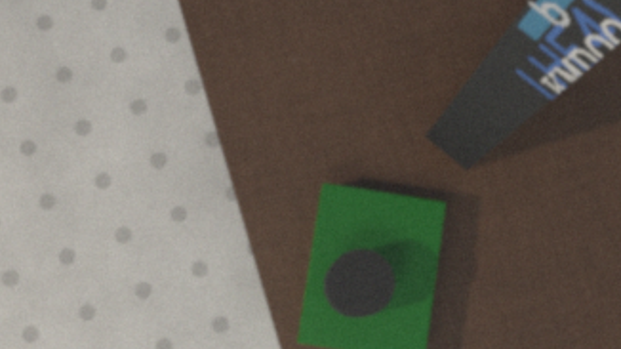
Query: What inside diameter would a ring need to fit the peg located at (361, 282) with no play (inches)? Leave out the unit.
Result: 0.9
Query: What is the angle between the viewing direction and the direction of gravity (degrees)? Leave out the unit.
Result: 12
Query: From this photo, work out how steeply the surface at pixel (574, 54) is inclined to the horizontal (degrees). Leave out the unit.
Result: 90
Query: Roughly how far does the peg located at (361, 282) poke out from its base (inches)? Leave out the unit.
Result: 0.8
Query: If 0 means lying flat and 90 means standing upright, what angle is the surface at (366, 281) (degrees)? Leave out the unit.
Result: 0
